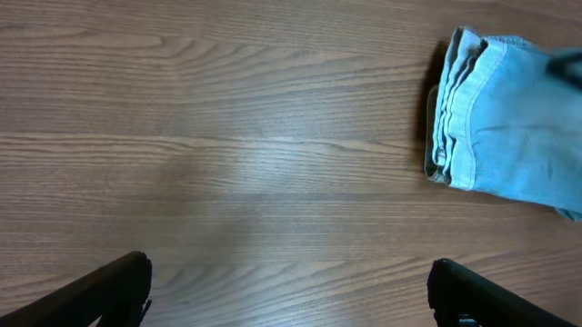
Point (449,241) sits 43 cm from the camera.
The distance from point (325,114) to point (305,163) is 7 cm.
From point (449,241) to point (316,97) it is 29 cm.
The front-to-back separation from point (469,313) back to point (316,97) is 32 cm.
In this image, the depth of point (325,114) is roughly 40 cm.
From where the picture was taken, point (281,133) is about 39 cm away.
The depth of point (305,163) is 39 cm.
